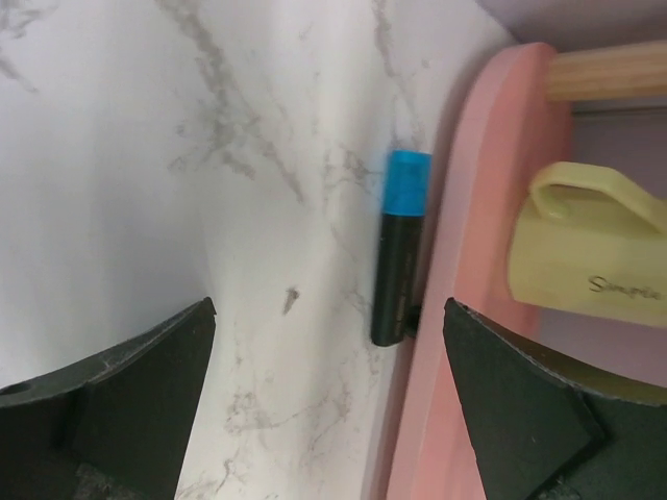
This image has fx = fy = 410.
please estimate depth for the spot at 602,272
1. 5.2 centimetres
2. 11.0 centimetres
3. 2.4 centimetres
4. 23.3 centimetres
4.
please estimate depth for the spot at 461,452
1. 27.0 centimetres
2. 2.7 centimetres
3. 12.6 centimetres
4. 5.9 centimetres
1.
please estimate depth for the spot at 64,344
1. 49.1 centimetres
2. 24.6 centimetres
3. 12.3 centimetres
3.
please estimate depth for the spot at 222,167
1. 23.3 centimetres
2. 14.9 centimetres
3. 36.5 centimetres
2.
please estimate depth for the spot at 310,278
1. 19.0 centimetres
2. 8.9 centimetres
1.
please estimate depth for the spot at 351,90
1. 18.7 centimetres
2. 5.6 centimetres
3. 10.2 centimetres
1.
